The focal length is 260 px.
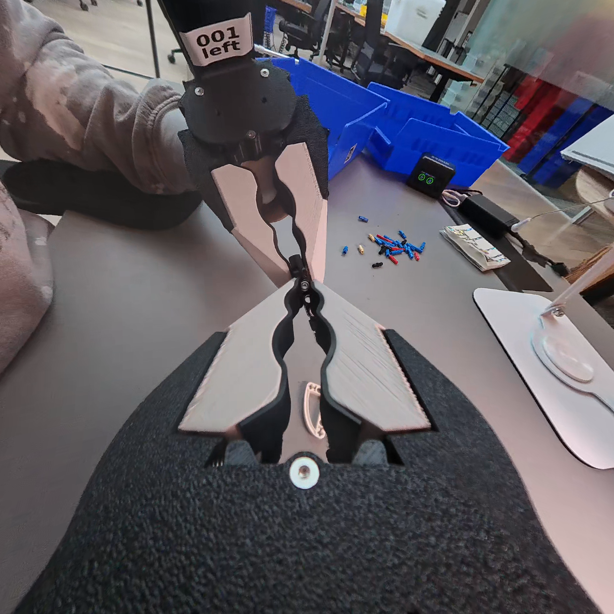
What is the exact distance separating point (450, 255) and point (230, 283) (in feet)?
1.157

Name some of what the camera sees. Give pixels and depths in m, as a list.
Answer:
- booklet (475, 247): 0.435 m

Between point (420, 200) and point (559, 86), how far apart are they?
16.505 feet

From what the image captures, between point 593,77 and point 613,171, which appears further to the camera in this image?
point 593,77

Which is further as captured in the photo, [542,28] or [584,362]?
[542,28]

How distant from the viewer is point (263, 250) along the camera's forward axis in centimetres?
16.1

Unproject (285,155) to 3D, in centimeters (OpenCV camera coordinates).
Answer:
(-1.4, -9.8, 16.8)

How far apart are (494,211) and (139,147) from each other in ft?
1.974

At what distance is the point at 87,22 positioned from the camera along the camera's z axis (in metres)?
2.640

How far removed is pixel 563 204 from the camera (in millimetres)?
3500

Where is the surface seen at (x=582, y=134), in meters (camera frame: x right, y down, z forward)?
(3.535, -2.215, 3.301)

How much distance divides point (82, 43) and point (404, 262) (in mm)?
3652

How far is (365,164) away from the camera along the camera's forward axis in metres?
0.556

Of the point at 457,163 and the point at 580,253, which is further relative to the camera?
the point at 580,253

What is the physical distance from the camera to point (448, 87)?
4903 millimetres

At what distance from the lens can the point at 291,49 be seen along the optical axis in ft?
11.751

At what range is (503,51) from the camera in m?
4.006

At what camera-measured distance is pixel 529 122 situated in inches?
148.39
